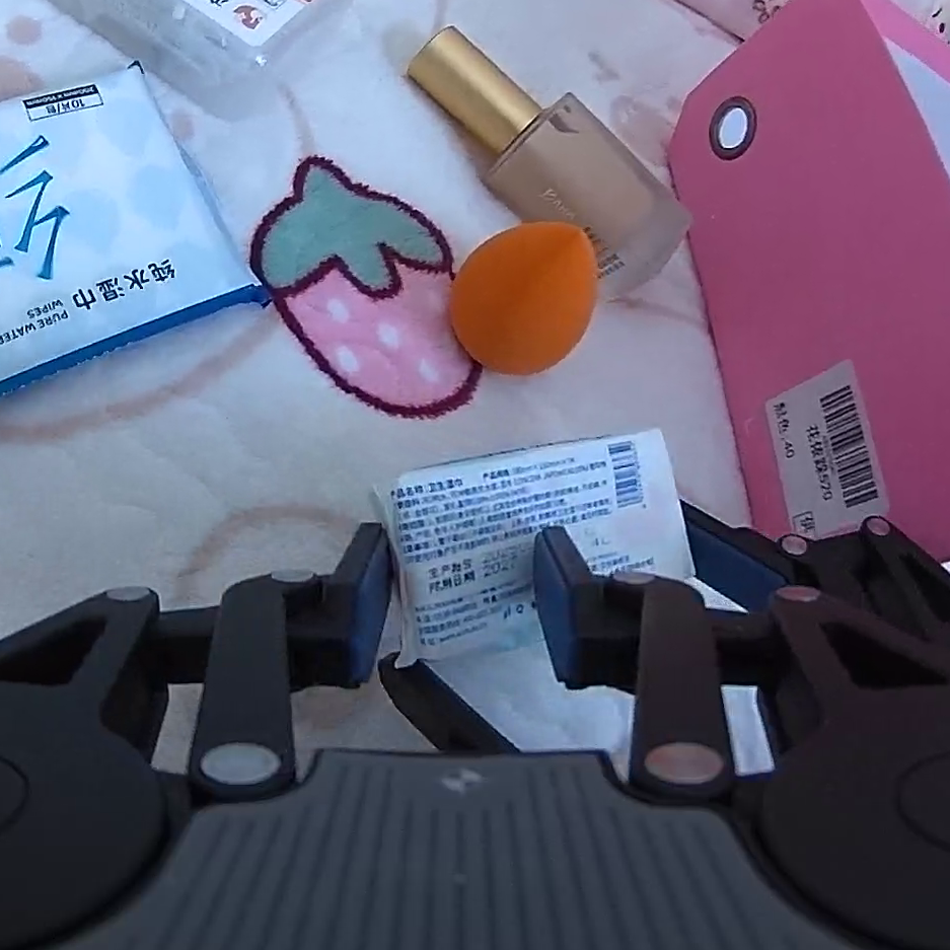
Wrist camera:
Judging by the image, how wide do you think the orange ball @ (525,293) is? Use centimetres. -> 4.0 centimetres
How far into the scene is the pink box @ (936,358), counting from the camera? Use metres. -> 0.186 metres
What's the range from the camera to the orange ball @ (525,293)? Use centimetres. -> 20.1 centimetres
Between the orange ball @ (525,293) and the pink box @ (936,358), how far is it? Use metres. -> 0.121 metres
